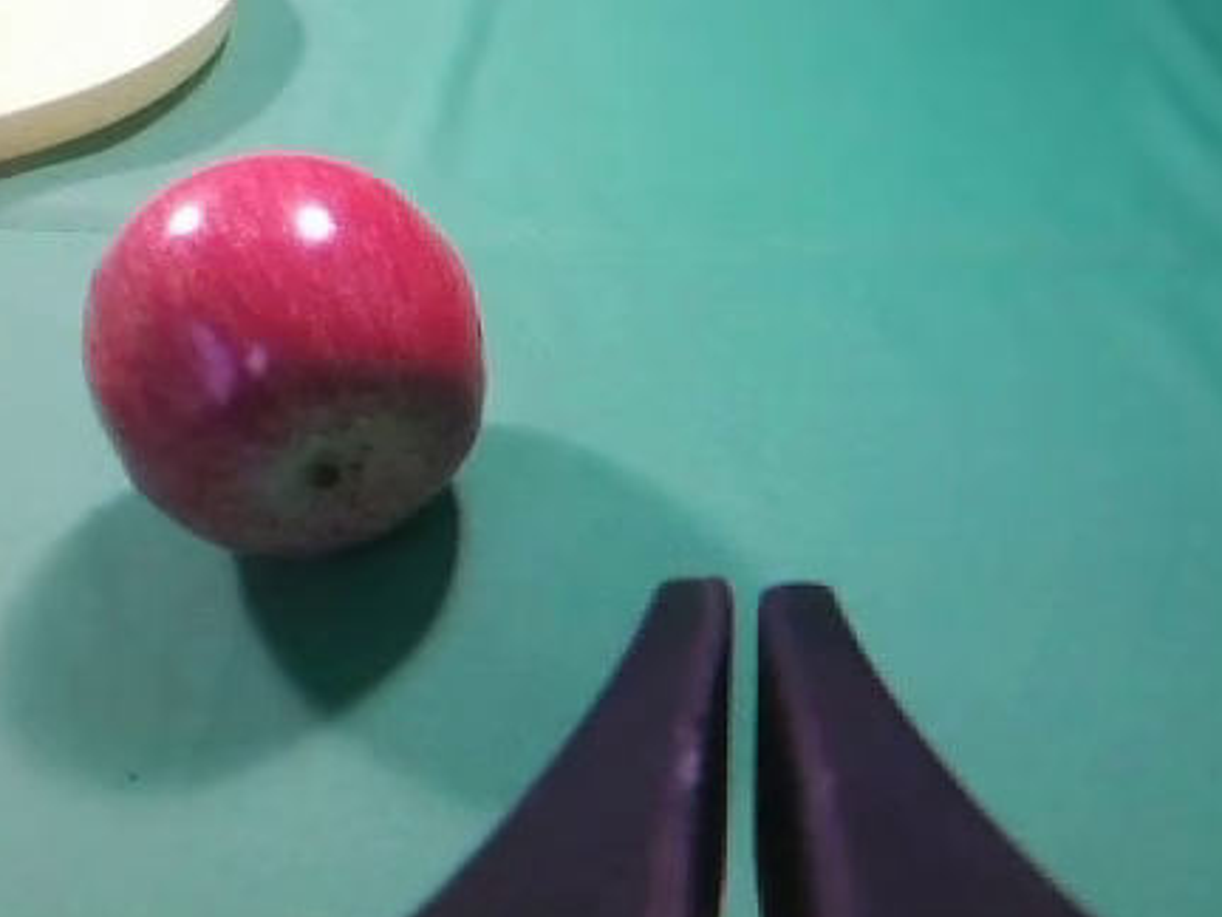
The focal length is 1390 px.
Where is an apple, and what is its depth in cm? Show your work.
Position in the image: (278, 341)
Edges: (197, 173), (378, 535)
Apparent size = √((378 − 197)² + (535 − 173)²) = 405 px
Physical size ≈ 8.2 cm
Depth = focal length × physical size / apparent size = 1390 × 8.2 / 405 = 28.1 cm
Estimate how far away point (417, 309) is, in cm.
27.5
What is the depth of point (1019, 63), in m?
0.482
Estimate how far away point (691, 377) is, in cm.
35.4
